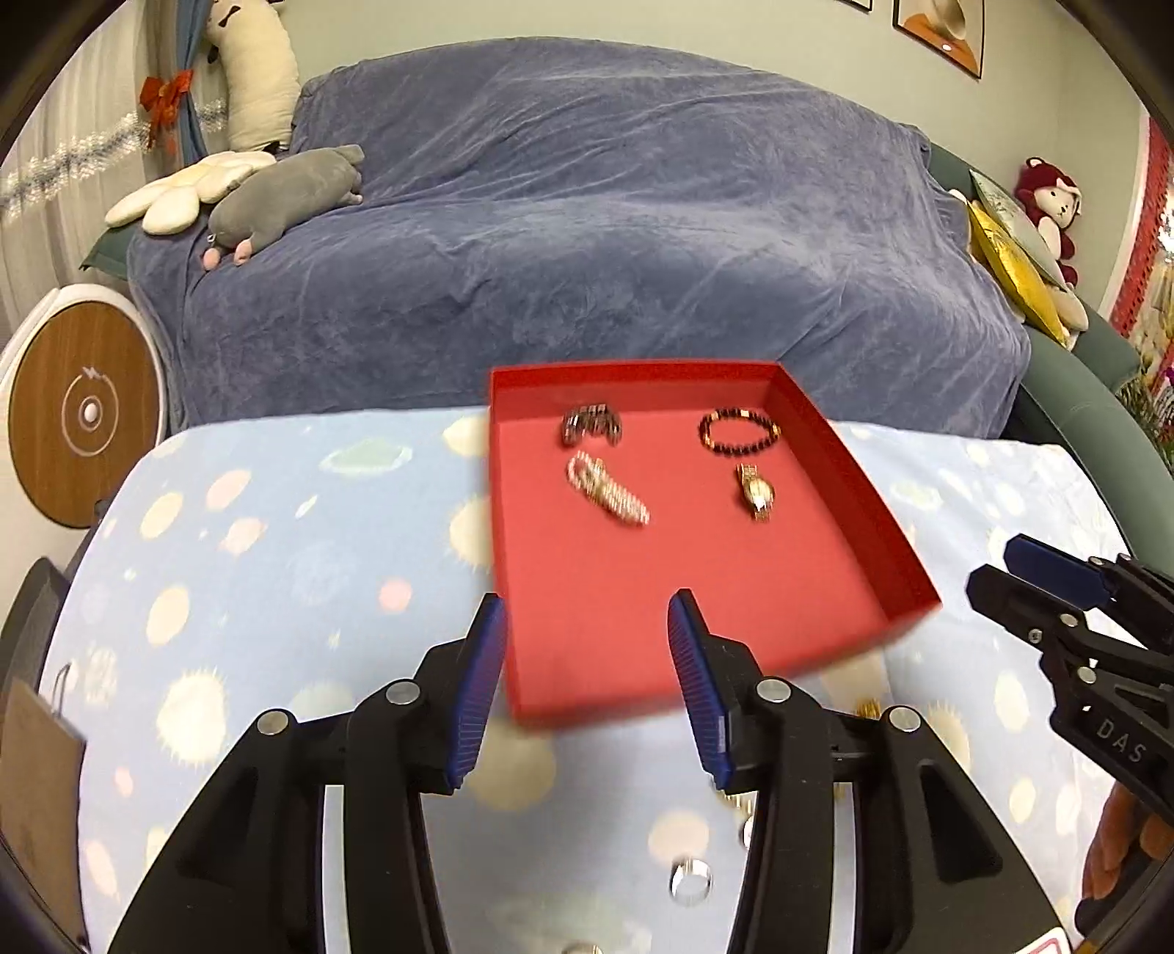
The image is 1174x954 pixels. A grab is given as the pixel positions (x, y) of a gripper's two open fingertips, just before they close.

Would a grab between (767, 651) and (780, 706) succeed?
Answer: Yes

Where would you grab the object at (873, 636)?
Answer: [[764, 636], [785, 722]]

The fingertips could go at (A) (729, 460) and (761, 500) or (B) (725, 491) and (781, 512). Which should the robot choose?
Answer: B

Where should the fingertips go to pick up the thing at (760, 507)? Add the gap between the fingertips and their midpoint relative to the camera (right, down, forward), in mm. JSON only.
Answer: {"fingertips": [[726, 491], [777, 491]], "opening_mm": 42, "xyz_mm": [116, -2, 312]}

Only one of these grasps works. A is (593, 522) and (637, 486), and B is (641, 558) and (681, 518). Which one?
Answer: A

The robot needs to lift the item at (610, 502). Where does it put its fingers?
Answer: [[573, 510], [634, 478]]

